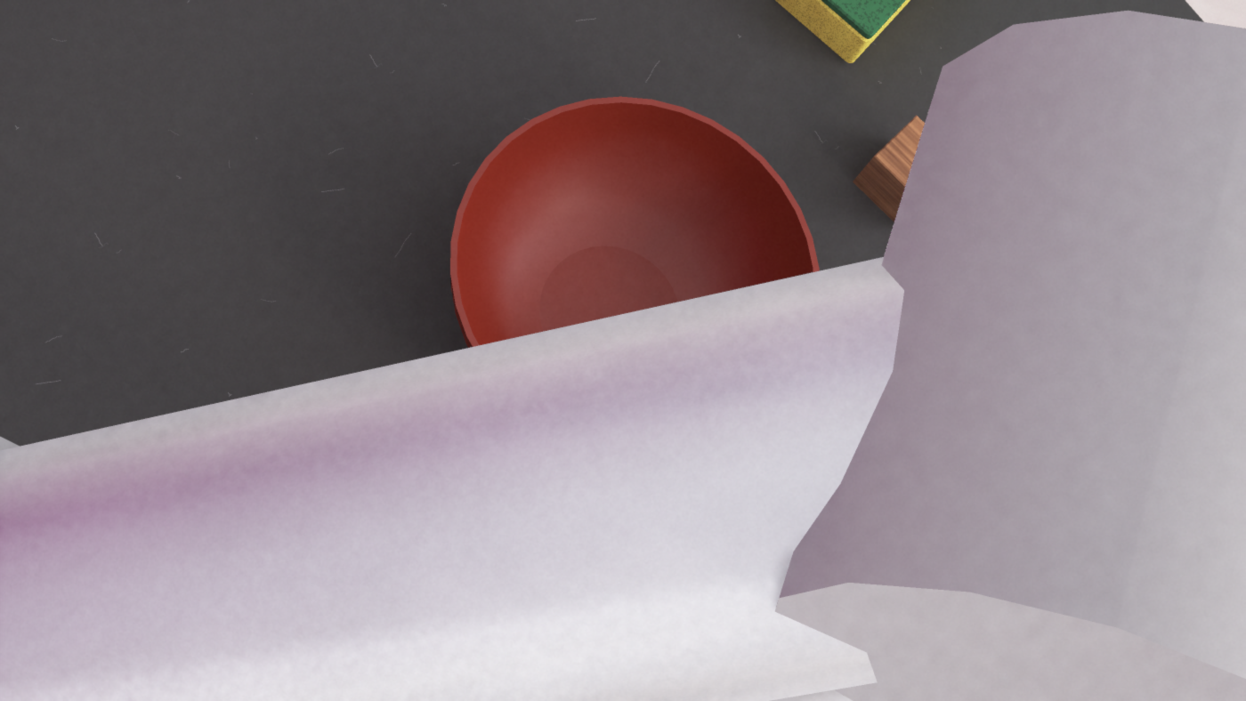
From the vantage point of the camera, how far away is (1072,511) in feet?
1.160

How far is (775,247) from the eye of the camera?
1011mm

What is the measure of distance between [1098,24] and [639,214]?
0.642 metres

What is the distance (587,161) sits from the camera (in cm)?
101.7

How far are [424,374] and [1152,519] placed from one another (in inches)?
6.07

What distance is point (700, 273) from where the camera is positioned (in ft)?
3.389

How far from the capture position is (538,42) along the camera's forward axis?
1062 mm

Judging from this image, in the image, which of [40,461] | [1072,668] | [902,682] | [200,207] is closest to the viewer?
[1072,668]

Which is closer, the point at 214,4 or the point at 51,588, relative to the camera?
the point at 51,588

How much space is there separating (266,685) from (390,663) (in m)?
0.027

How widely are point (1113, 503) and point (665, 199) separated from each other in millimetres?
688

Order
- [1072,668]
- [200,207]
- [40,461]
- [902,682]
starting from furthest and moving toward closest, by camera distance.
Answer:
[200,207]
[40,461]
[902,682]
[1072,668]

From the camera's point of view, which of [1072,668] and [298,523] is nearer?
[1072,668]

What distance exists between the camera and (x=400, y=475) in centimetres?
41.2

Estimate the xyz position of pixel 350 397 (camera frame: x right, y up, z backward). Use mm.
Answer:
(-56, -10, -434)

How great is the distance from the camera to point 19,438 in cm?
94.3

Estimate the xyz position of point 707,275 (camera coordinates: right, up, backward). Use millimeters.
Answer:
(42, 37, -1032)

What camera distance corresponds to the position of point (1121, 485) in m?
0.354

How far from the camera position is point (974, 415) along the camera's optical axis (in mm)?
369

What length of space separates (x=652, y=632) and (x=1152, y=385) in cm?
10.6

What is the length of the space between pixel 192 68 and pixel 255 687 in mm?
643

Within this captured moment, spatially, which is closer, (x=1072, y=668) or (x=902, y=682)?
(x=1072, y=668)

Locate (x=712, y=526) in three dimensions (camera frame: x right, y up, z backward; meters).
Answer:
(0.017, -0.033, -0.394)
